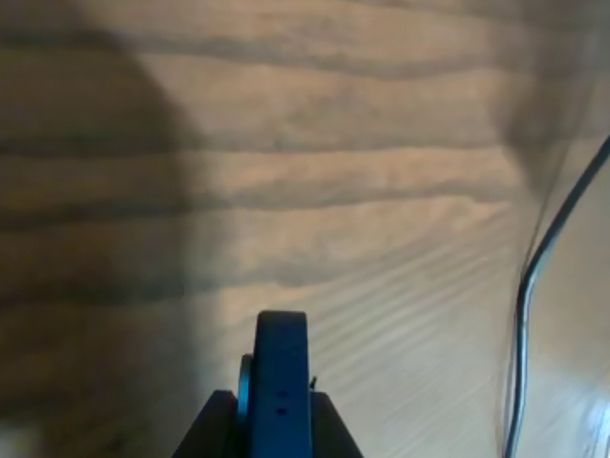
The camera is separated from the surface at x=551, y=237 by 24.2 cm.
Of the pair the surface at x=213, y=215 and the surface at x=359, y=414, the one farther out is the surface at x=359, y=414.
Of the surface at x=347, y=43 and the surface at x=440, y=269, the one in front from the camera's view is the surface at x=347, y=43.
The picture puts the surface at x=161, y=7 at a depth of 9.2 cm.
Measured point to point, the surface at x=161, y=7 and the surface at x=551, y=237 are 20.3 cm apart.
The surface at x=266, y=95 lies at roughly 11.3 cm from the camera.
